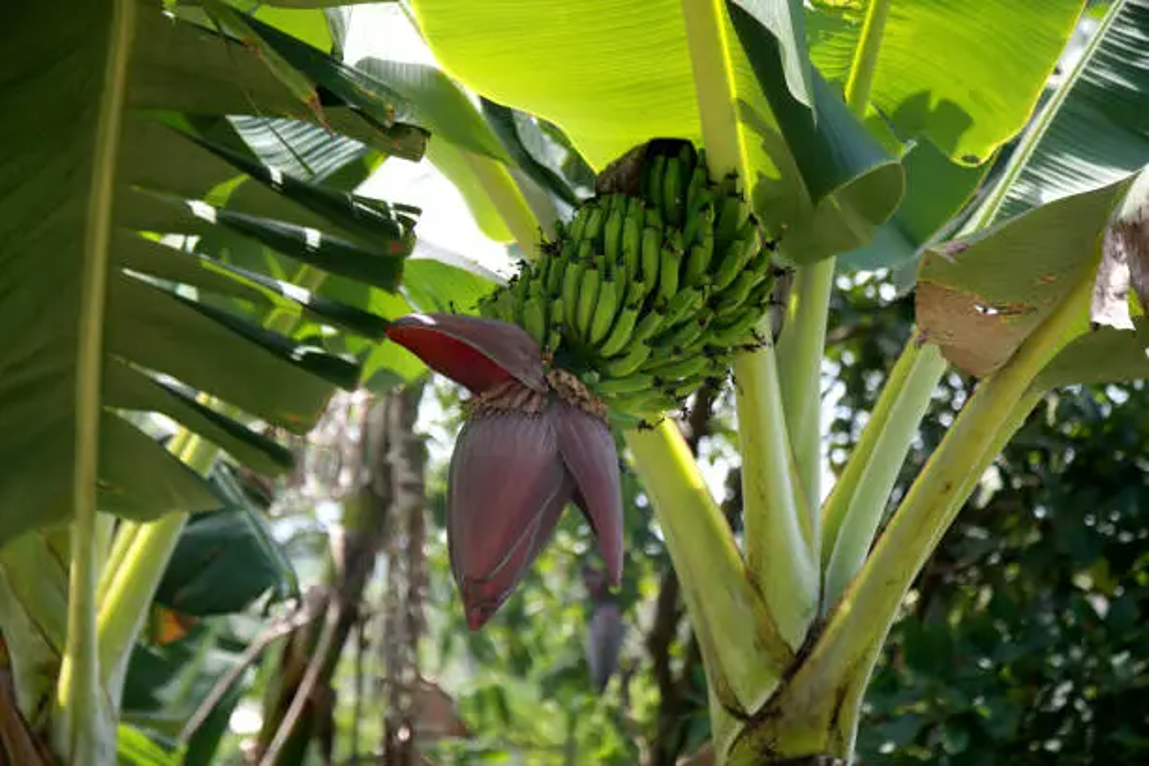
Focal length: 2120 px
Find the distance between the banana bunch at column 648, row 282 and the camera.
Answer:
About 2.46 m.
How far from the large green leaf at column 1011, row 278 is the banana bunch at column 648, row 282?
Answer:
About 0.49 m.
How far back from the lens is the green banana at column 631, row 243?
Answer:
About 2.47 m.
Which has the larger distance to the camera, the purple banana blossom at column 515, row 453 or point column 494, row 74?
Answer:
Point column 494, row 74.
The large green leaf at column 1011, row 278 is how far from the camera?
Answer:
About 2.63 m.
For point column 91, row 485 and point column 475, row 475, whose distance to the camera is larger?
Answer:
Point column 91, row 485.
How far away from the viewer does point column 1031, row 72 sit?
Answer:
About 3.02 m.
